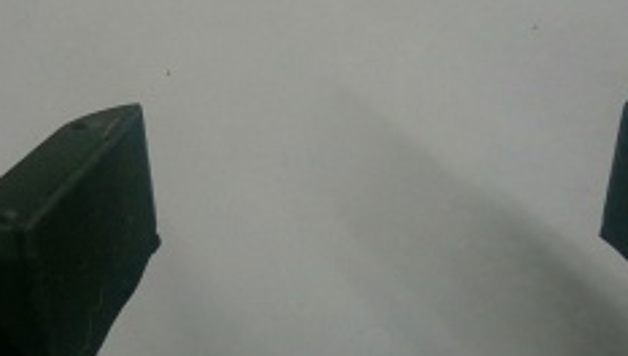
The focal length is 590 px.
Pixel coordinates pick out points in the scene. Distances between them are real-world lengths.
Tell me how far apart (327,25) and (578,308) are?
0.339 ft

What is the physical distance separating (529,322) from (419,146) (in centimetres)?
4.9

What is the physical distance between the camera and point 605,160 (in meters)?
0.127

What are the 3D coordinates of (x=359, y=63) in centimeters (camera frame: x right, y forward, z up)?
(1.3, 16.2, 3.2)

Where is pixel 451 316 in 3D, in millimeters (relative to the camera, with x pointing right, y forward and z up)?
(29, 125, -29)

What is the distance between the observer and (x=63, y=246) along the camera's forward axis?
0.241 ft

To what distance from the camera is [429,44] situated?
6.18 inches

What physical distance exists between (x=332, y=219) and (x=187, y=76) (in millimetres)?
72

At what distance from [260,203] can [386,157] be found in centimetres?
3.5

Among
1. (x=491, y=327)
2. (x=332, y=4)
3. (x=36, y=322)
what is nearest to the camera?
(x=36, y=322)

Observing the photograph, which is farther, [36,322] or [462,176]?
[462,176]

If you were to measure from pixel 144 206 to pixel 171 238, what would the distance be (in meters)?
0.064

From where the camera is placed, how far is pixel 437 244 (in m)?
0.133

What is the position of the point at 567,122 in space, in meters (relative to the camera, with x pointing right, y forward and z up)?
(0.059, 0.134, 0.013)

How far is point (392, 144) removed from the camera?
148 millimetres

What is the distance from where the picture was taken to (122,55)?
0.653ft

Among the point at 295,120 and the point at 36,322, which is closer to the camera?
the point at 36,322

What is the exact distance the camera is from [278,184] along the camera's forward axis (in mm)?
155

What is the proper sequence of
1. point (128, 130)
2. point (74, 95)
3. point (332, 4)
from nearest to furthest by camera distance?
1. point (128, 130)
2. point (332, 4)
3. point (74, 95)

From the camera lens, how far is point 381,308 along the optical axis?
0.131 m

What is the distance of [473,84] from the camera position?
0.482ft

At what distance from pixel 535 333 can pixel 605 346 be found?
0.013 meters

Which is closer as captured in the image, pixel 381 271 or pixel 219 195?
pixel 381 271
